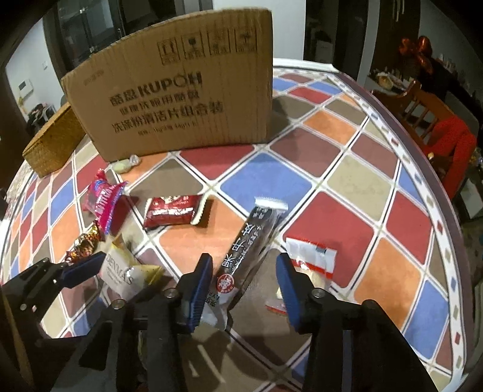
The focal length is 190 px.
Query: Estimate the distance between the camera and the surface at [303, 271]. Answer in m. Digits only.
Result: 0.119
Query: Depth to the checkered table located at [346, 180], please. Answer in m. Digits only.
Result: 0.173
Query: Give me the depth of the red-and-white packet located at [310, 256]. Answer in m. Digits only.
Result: 0.129
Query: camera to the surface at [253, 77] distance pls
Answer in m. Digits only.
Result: 0.132
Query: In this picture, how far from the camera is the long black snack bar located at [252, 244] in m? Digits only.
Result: 0.128
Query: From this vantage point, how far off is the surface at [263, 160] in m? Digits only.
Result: 0.192
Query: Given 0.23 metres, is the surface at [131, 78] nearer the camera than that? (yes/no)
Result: Yes.
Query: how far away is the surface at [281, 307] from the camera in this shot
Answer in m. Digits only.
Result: 0.112
